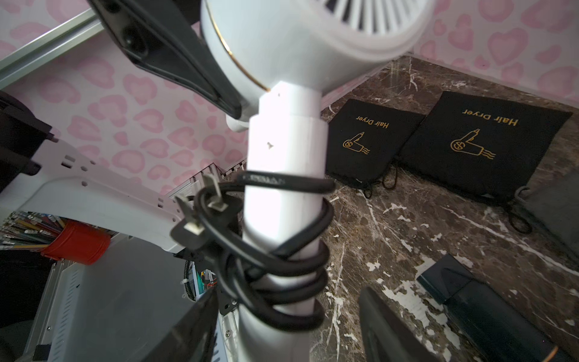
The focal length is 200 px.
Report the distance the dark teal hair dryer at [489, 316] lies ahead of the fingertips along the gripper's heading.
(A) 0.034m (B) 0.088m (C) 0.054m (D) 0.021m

B

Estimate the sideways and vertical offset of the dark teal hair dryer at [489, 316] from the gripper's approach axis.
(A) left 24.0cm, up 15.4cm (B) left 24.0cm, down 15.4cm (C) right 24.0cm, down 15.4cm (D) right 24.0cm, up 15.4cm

C

